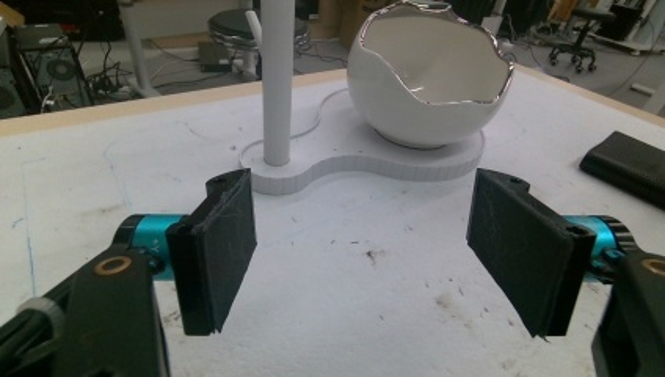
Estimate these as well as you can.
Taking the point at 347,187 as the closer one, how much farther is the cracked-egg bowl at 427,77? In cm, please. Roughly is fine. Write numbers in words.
seven centimetres
